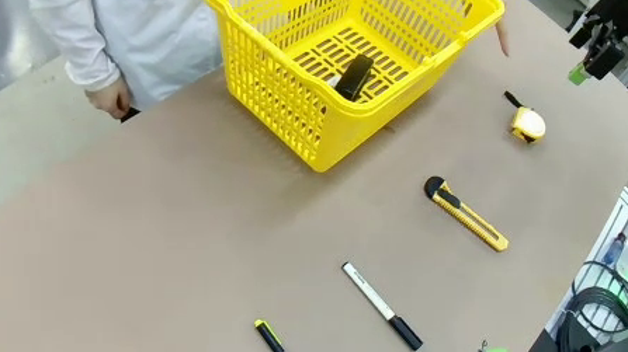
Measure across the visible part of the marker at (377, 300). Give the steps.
Physical span ≈ 13.5 cm
Opposite edges: (345, 263), (418, 347)
Span in pixels = √((418 − 345)² + (347 − 263)²) = 111 px
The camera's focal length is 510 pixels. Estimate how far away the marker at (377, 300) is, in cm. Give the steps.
Depth = focal length × physical span / span in pixels = 510 × 13.5 / 111 = 62.0 cm
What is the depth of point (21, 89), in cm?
172.1
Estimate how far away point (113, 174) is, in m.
0.622
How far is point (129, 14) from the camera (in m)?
0.680
